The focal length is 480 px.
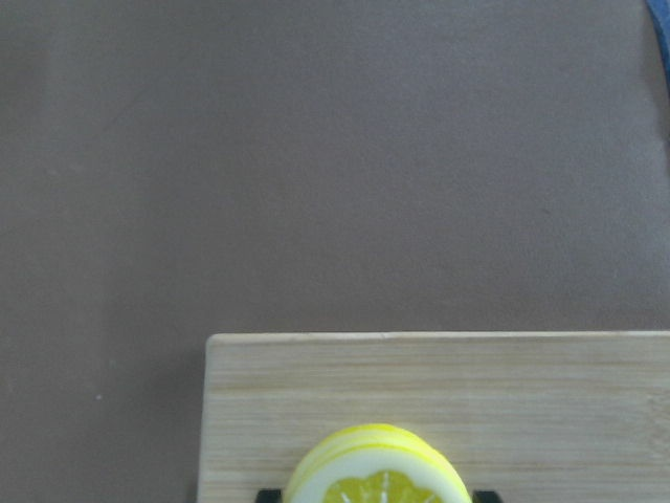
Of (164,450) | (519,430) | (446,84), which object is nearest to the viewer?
(519,430)

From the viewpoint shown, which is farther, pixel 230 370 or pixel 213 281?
pixel 213 281

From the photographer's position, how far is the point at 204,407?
0.17m

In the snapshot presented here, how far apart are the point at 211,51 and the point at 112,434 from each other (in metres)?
0.17

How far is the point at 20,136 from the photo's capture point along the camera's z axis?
22.0 cm

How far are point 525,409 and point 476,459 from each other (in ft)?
0.08

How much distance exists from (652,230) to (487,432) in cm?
10.5

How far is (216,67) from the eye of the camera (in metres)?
0.22

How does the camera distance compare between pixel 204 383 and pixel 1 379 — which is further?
pixel 1 379

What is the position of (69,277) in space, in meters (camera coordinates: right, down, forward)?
(-0.113, 0.012, 0.205)

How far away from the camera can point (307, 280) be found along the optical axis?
198mm

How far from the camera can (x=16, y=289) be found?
206mm

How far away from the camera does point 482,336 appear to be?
0.565 ft

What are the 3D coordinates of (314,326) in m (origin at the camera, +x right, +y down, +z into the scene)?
(-0.009, 0.031, 0.193)

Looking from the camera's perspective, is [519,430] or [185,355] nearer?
[519,430]

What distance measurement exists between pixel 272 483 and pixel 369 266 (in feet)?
0.29

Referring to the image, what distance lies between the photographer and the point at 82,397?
195 mm

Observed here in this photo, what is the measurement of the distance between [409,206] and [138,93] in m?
0.13

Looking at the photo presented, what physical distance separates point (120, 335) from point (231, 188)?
76 mm

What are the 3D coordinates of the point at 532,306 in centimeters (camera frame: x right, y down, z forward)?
(7.6, 2.2, 18.9)

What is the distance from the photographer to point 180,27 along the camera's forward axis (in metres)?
0.23

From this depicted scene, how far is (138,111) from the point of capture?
0.716 feet

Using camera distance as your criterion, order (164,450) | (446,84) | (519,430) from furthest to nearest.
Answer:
(446,84)
(164,450)
(519,430)
